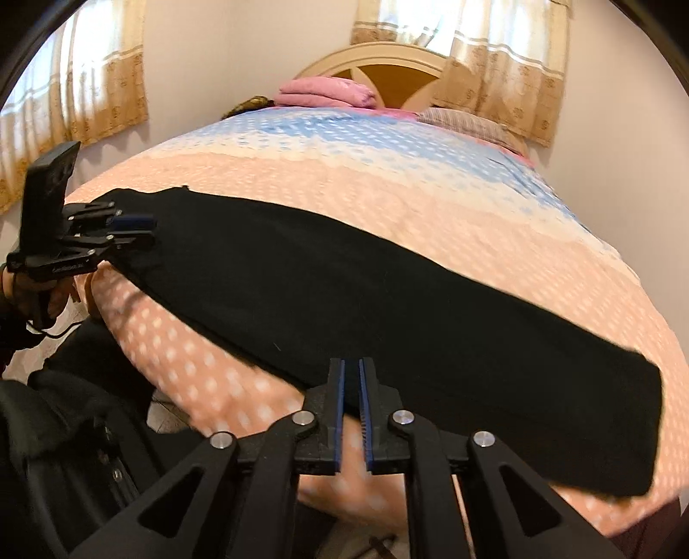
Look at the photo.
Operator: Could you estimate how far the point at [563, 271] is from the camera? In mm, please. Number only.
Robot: 257
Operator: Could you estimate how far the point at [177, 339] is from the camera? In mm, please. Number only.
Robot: 195
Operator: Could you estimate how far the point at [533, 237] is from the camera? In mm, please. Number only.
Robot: 338
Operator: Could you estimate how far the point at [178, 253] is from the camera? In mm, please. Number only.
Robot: 238
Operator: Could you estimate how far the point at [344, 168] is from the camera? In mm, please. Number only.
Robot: 473
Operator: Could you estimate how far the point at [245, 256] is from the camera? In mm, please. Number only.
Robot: 230
